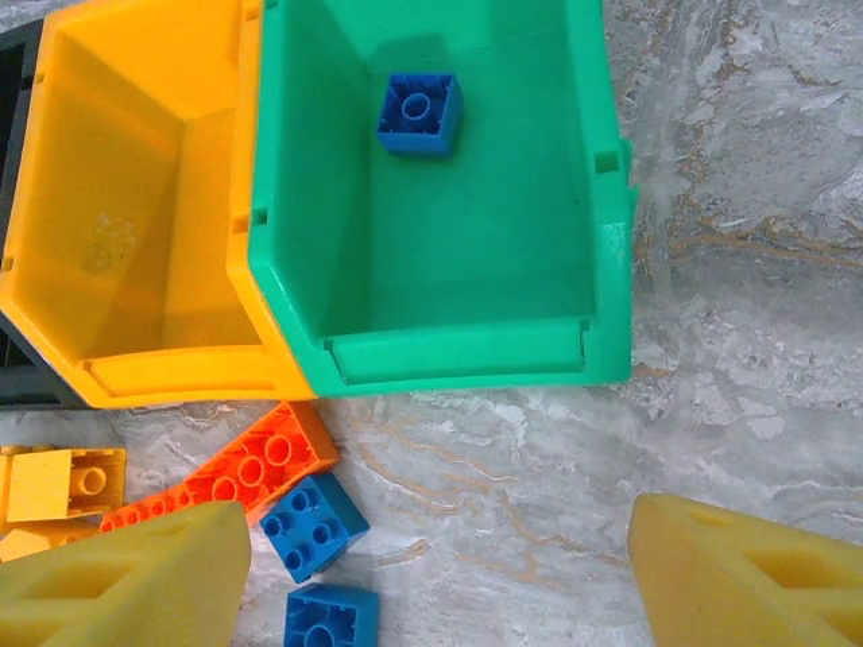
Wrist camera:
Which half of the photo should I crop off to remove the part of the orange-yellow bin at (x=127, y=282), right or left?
Left.
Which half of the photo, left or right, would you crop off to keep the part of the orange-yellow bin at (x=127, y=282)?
Right.
